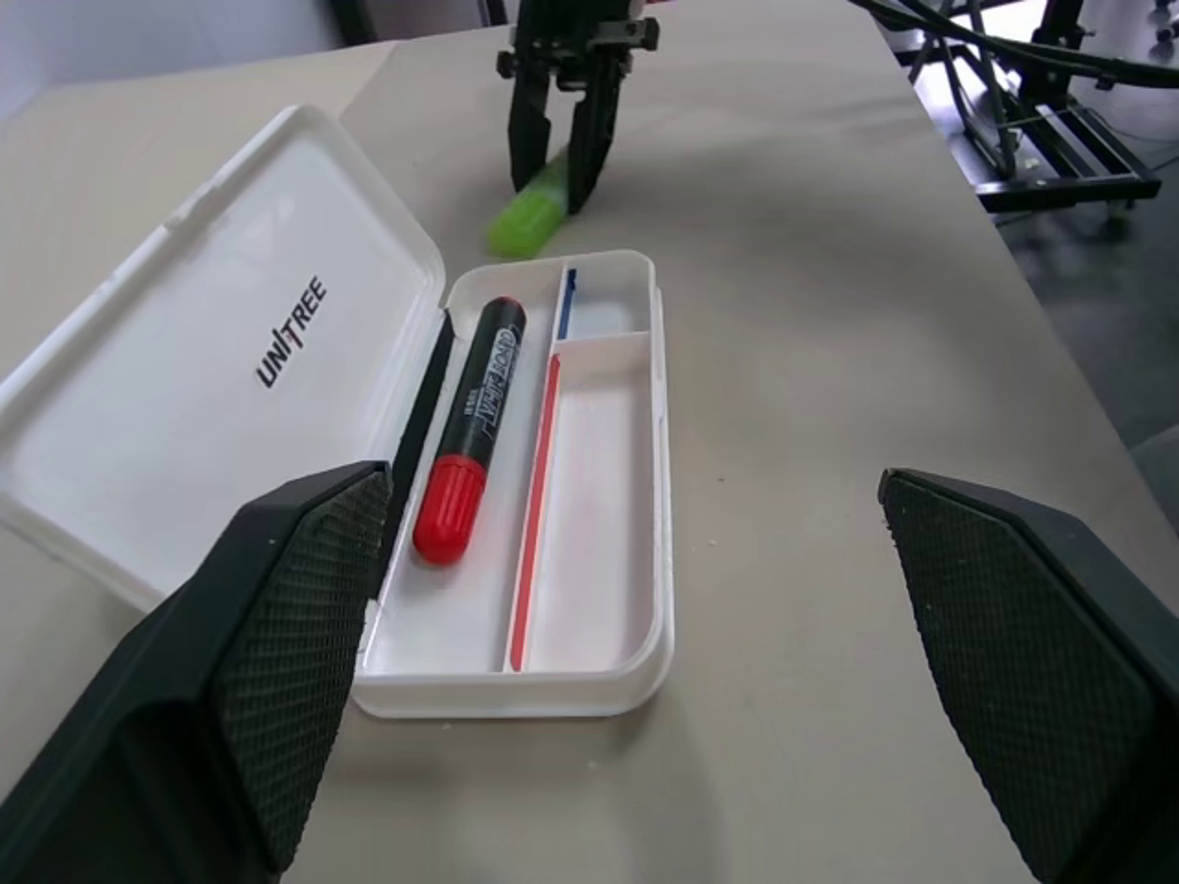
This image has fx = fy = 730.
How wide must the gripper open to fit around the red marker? approximately 1.5 cm
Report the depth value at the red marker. approximately 21.2 cm
